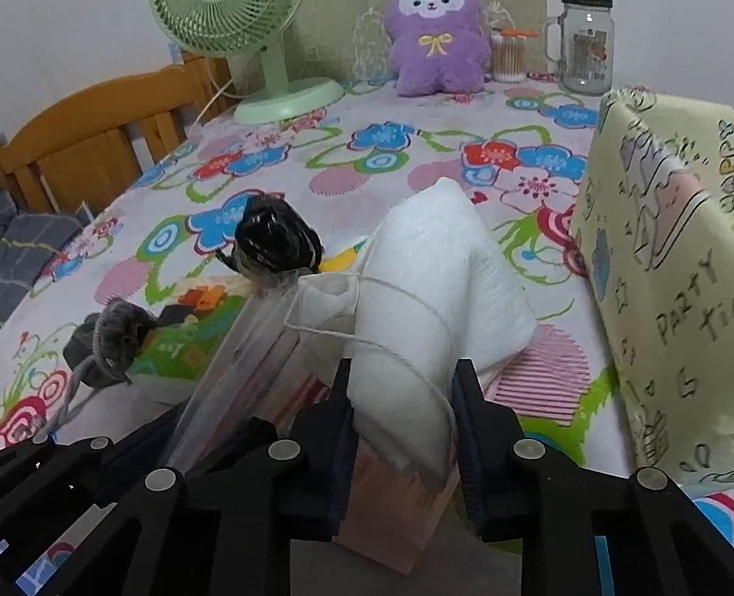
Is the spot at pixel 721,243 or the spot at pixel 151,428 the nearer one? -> spot at pixel 721,243
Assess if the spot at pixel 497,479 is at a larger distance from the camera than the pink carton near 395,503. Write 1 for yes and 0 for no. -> 0
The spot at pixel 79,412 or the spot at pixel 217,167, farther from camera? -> spot at pixel 217,167
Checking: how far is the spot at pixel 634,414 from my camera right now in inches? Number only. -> 4.9
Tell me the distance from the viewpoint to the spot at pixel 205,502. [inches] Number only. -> 2.7
